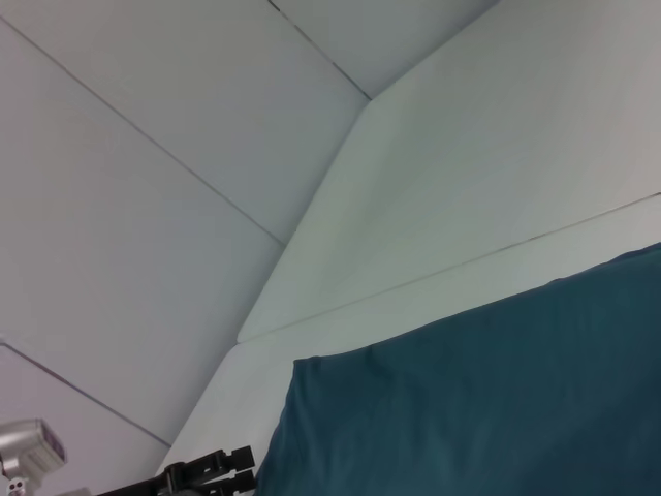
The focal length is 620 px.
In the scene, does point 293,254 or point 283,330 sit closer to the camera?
point 283,330

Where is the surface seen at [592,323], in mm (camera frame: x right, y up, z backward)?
(164, -47, -404)

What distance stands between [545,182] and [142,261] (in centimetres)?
64.0

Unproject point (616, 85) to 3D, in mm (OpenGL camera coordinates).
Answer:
(252, 149, -570)

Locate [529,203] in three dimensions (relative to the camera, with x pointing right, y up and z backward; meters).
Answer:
(0.171, 0.042, -0.557)

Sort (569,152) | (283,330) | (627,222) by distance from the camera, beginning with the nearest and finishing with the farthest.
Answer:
(627,222), (569,152), (283,330)

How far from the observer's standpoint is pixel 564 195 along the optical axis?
1.714 feet

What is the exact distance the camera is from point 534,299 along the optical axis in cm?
46.6

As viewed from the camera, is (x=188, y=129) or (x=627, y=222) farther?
(x=188, y=129)

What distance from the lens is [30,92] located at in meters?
0.927

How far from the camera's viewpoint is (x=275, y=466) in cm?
60.1

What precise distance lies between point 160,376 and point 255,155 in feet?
1.377

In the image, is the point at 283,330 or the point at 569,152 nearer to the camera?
the point at 569,152

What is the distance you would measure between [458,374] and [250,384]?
40.0 cm

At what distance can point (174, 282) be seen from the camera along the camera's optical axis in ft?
3.244

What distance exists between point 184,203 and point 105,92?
208 mm

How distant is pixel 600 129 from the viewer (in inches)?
21.40

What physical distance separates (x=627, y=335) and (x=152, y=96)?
86.8 cm

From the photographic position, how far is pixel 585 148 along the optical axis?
0.545m

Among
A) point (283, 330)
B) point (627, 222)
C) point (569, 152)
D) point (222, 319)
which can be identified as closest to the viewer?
point (627, 222)

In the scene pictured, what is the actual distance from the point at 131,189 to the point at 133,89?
17.0cm

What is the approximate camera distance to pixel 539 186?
1.844 ft

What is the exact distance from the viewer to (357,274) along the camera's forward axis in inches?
30.19
